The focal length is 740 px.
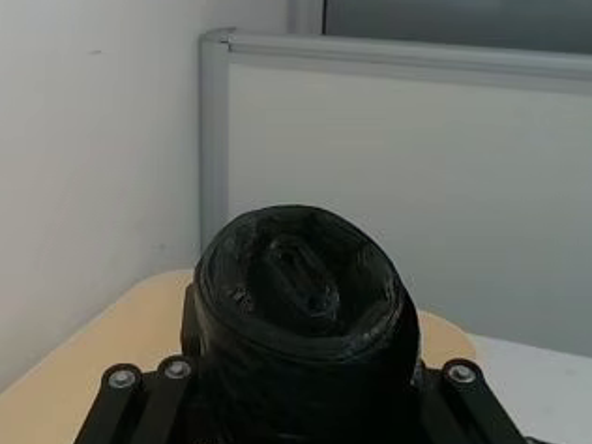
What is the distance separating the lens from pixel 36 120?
0.563 meters

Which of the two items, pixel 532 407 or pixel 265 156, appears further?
pixel 265 156

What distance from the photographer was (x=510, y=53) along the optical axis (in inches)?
29.77

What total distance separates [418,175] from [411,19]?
48.3cm

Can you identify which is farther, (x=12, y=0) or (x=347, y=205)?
(x=347, y=205)

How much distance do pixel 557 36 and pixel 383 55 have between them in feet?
1.612

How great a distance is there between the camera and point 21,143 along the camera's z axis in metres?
0.549

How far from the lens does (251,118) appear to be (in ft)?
2.832

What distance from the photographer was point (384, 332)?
0.148 metres

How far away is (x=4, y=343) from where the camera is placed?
22.15 inches

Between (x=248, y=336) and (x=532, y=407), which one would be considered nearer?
(x=248, y=336)

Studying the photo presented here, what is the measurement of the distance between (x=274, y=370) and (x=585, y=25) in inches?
44.86

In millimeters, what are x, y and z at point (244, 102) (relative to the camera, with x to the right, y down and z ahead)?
(-60, -139, 862)

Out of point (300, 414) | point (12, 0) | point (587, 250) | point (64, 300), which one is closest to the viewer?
point (300, 414)

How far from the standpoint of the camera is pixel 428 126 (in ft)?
2.631

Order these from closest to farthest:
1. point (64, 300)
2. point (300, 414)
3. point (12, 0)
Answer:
point (300, 414) → point (12, 0) → point (64, 300)

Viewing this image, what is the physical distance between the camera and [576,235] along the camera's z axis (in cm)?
78.8

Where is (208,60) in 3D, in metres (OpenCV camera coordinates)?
(-0.102, -0.187, 0.862)

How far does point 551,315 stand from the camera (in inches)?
32.22

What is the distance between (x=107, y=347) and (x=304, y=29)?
0.835 meters

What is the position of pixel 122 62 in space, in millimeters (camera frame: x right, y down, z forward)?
(-160, -146, 678)

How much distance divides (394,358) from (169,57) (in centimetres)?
68.0

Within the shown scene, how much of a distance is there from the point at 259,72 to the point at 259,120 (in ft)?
0.181
